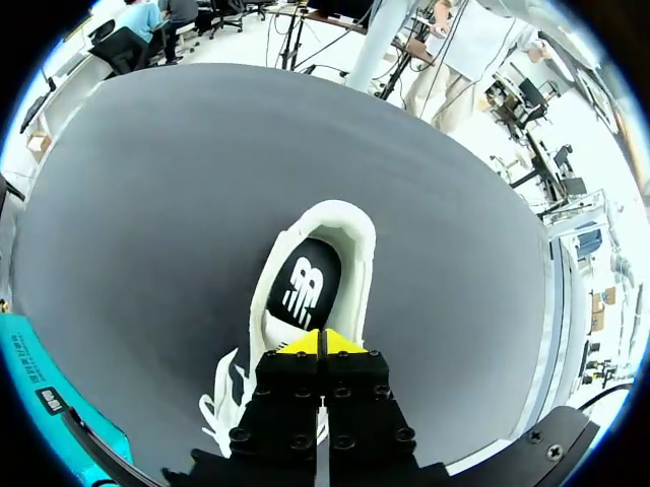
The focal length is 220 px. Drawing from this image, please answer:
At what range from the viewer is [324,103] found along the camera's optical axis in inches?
11.82

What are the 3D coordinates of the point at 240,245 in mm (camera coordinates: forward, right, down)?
(219, -89, -4)

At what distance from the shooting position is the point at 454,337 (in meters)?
0.252

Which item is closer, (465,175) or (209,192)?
(209,192)

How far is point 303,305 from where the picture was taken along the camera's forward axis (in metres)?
0.182

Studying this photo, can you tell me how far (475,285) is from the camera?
283 mm

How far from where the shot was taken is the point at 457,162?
0.347 meters

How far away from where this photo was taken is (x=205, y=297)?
0.646 feet

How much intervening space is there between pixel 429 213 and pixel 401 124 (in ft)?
0.605

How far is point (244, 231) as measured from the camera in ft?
0.733

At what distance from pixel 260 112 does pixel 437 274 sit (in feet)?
1.155

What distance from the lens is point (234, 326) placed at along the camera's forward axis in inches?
7.77

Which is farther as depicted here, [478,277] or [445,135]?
[445,135]

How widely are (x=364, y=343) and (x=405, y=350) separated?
0.198 ft

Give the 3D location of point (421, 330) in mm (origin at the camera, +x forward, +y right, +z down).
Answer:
(243, 127, 105)

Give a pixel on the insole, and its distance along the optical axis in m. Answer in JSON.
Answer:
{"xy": [305, 290], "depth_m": 0.186}

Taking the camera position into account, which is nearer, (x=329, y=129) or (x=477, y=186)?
(x=329, y=129)

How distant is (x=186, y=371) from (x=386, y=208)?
0.316m
